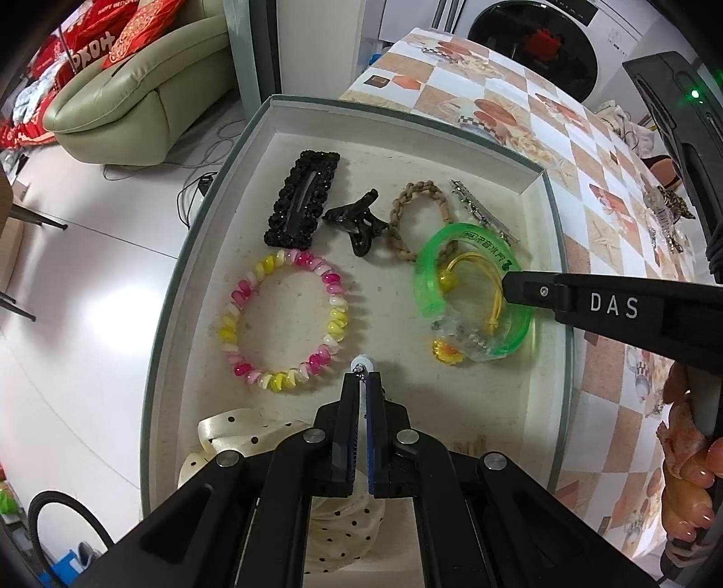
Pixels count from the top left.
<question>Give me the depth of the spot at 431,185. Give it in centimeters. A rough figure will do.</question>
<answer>17 cm</answer>
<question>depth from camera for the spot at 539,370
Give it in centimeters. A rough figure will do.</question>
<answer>15 cm</answer>
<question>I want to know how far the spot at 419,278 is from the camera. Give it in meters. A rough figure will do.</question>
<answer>0.14 m</answer>
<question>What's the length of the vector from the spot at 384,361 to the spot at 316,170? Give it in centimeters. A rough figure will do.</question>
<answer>12 cm</answer>
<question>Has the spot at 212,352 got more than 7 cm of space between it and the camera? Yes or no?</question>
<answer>Yes</answer>
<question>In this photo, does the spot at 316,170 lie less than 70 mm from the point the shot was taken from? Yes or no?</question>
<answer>No</answer>
